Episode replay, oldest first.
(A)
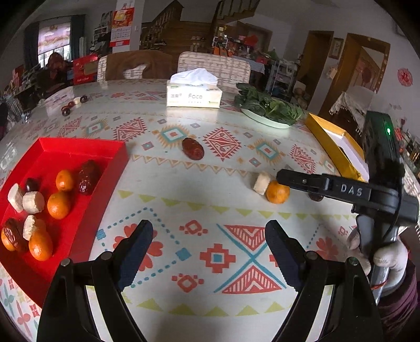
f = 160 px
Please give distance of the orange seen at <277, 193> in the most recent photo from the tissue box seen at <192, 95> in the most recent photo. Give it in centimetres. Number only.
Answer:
29.7
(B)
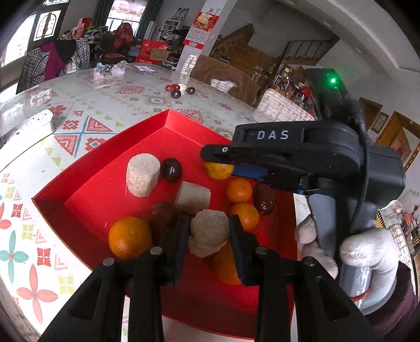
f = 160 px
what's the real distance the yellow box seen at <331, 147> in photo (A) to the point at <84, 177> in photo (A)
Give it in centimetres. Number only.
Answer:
52.2
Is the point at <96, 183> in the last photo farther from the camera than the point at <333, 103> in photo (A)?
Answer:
nope
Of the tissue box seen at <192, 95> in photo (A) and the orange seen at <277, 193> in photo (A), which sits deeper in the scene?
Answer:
tissue box
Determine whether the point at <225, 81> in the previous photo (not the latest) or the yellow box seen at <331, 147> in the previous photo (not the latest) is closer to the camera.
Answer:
yellow box seen at <331, 147> in the previous photo (not the latest)
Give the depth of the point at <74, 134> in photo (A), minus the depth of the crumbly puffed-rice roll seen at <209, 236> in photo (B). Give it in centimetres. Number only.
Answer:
14.1
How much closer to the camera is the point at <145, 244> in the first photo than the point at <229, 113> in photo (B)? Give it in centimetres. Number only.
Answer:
35.7
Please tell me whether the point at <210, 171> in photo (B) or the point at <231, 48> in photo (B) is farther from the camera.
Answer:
point at <231, 48> in photo (B)
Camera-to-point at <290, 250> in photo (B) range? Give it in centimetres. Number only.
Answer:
14.8
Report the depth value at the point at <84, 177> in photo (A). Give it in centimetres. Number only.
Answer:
15.5
